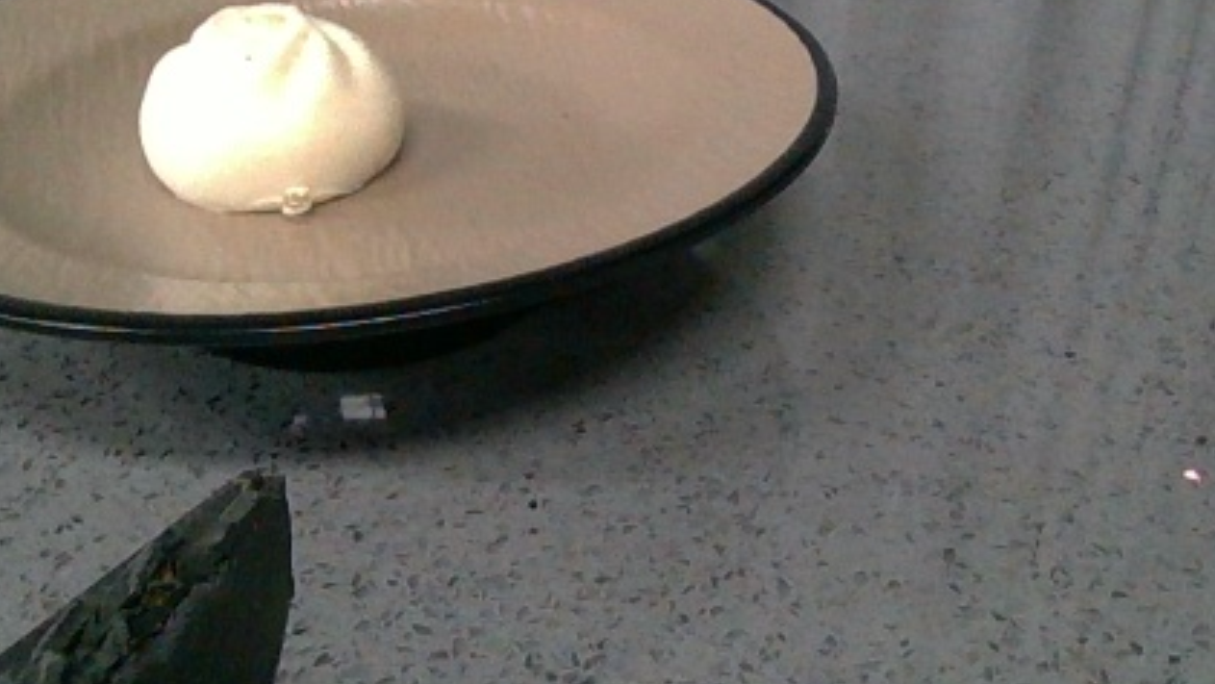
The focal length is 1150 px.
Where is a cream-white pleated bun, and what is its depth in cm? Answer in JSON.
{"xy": [269, 114], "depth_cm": 24.1}
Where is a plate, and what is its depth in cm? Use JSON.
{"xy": [610, 99], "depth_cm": 30.2}
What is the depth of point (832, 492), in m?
0.214
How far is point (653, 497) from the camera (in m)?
0.211
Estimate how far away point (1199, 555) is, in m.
0.202
